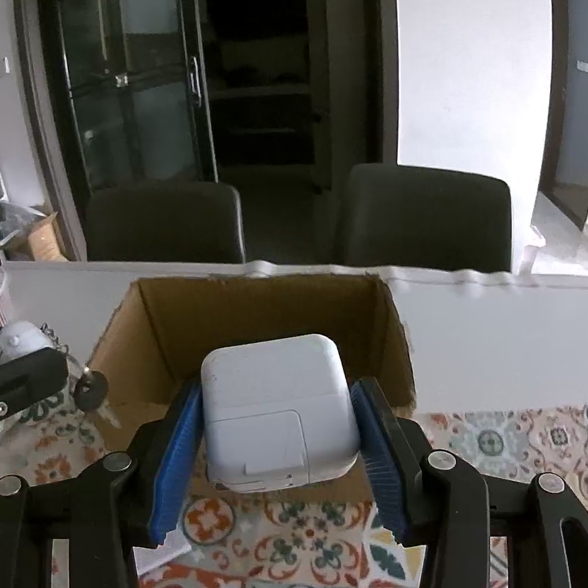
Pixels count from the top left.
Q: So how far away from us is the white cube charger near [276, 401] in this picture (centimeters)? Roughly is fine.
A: 11 centimeters
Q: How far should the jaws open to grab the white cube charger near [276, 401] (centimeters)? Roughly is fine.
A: 4 centimeters
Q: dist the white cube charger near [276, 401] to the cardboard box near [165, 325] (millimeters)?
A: 296 millimeters
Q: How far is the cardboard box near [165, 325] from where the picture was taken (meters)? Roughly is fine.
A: 0.38 meters
